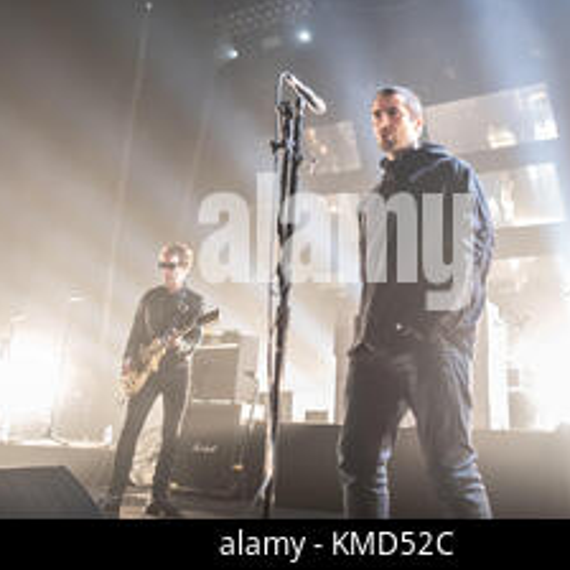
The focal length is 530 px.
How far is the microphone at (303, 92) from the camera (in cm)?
216.0
